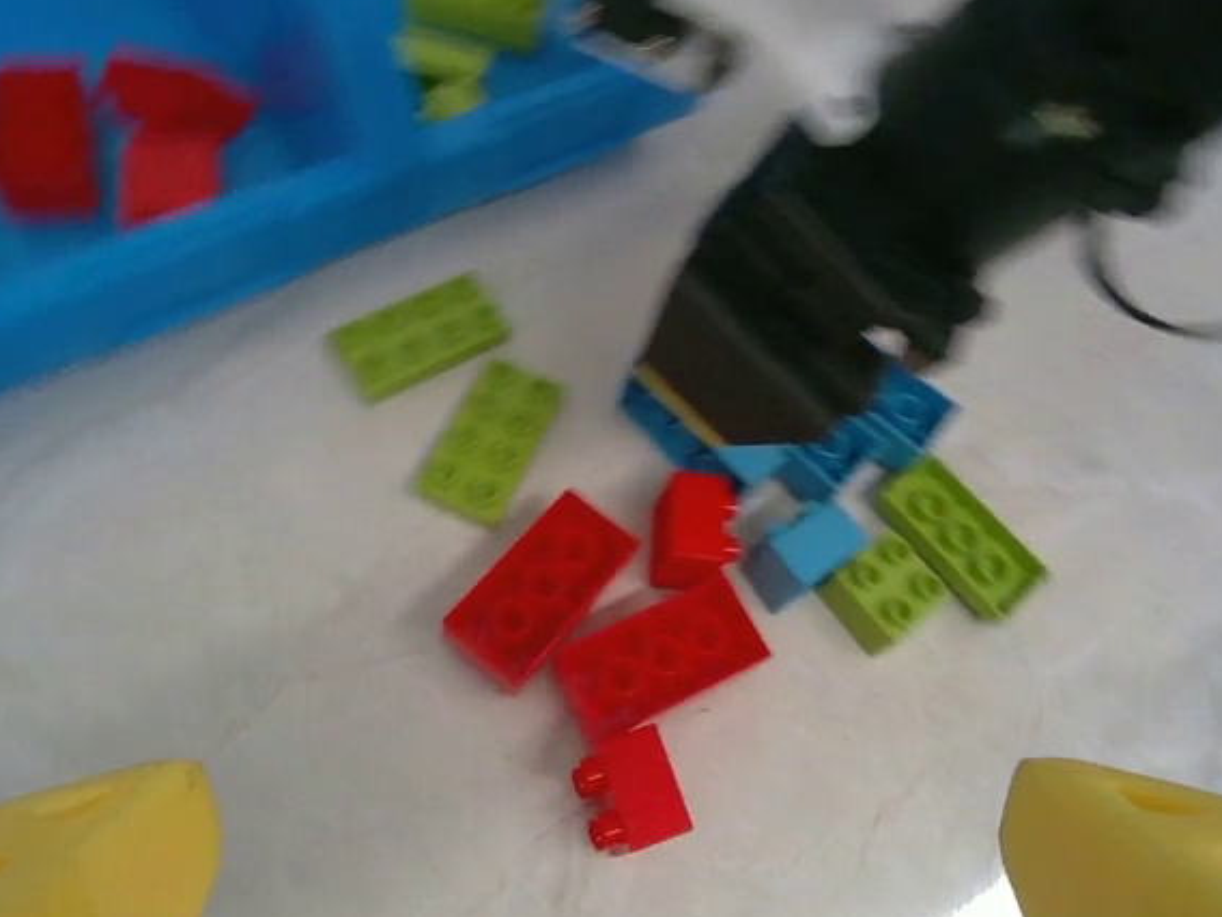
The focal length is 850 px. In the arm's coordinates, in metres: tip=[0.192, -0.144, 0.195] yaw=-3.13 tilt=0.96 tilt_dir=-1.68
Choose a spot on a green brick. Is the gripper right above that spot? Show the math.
Green brick: pixel (482, 455)
Going straight down, the gripper lands at: (503, 892)
Gap right in the image ≈ -0.015 m
Gap up in the image ≈ 0.141 m
Image right, in the arm's axes = (cos(yaw), sin(yaw)) = (cos(-3.13), sin(-3.13)) = (-1.000, -0.012)
Image up, in the arm's axes = (-sin(yaw), cos(yaw)) = (0.012, -1.000)
Move = gap right · image right + gap up · image up = -0.015 · (-1.000, -0.012) + 0.141 · (0.012, -1.000) = (0.017, -0.141) m
Goal = tip + move = (0.192, -0.144) + (0.017, -0.141) = (0.209, -0.285) m
Distance to move = √(0.017² + (-0.141)²) = 0.142 m
Lined up (within 0.02 m)? 0.142 ≥ 0.02, so no
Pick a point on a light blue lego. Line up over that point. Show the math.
Light blue lego: pixel (803, 552)
Going straight down, the gripper lands at: (503, 892)
Gap right in the image ≈ 0.093 m
Gap up in the image ≈ 0.102 m
Image right, in the arm's axes = (cos(yaw), sin(yaw)) = (cos(-3.13), sin(-3.13)) = (-1.000, -0.012)
Image up, in the arm's axes = (-sin(yaw), cos(yaw)) = (0.012, -1.000)
Move = gap right · image right + gap up · image up = 0.093 · (-1.000, -0.012) + 0.102 · (0.012, -1.000) = (-0.092, -0.103) m
Goal = tip + move = (0.192, -0.144) + (-0.092, -0.103) = (0.100, -0.247) m
Distance to move = √((-0.092)² + (-0.103)²) = 0.138 m
Lined up already (within 0.02 m)? 0.138 ≥ 0.02, so no
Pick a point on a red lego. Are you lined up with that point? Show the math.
Red lego: pixel (551, 577)
Going straight down, the gripper lands at: (503, 892)
Gap right in the image ≈ 0.010 m
Gap up in the image ≈ 0.092 m
Image right, in the arm's axes = (cos(yaw), sin(yaw)) = (cos(-3.13), sin(-3.13)) = (-1.000, -0.012)
Image up, in the arm's axes = (-sin(yaw), cos(yaw)) = (0.012, -1.000)
Move = gap right · image right + gap up · image up = 0.010 · (-1.000, -0.012) + 0.092 · (0.012, -1.000) = (-0.009, -0.092) m
Goal = tip + move = (0.192, -0.144) + (-0.009, -0.092) = (0.183, -0.236) m
Distance to move = √((-0.009)² + (-0.092)²) = 0.092 m
Lined up (within 0.02 m)? 0.092 ≥ 0.02, so no
